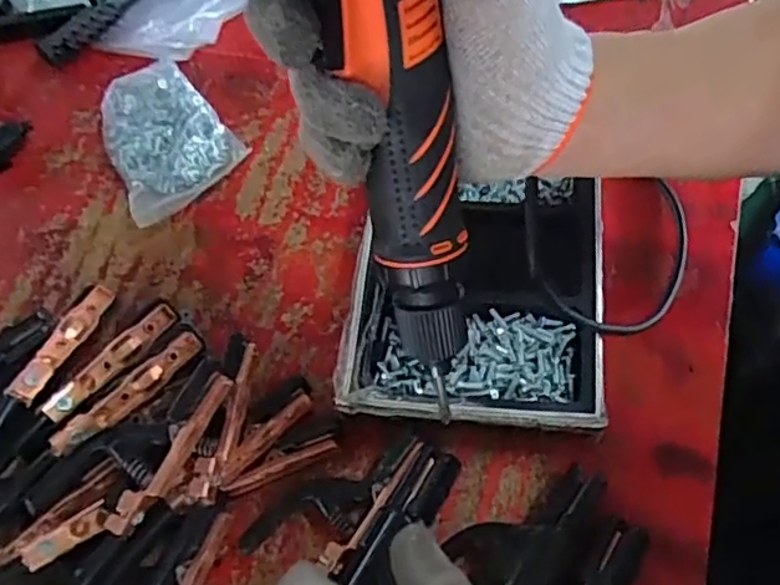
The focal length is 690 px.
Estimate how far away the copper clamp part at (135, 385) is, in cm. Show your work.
Edges: (54, 454), (199, 339)
Physical size ≈ 10.9 cm
Size in pixels = √((199 − 54)² + (454 − 339)²) = 185 px
Distance = focal length × physical size / size in pixels = 690 × 10.9 / 185 = 40.7 cm
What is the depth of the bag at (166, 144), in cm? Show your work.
Edges: (112, 81), (199, 197)
Physical size ≈ 11.1 cm
Size in pixels = √((199 − 112)² + (197 − 81)²) = 145 px
Distance = focal length × physical size / size in pixels = 690 × 11.1 / 145 = 52.8 cm
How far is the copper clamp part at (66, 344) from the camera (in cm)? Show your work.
Edges: (109, 288), (13, 398)
Physical size ≈ 9.3 cm
Size in pixels = √((109 − 13)² + (398 − 288)²) = 146 px
Distance = focal length × physical size / size in pixels = 690 × 9.3 / 146 = 44.0 cm
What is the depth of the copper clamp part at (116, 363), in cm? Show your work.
Edges: (48, 418), (171, 307)
Physical size ≈ 10.3 cm
Size in pixels = √((171 − 48)² + (418 − 307)²) = 166 px
Distance = focal length × physical size / size in pixels = 690 × 10.3 / 166 = 42.8 cm
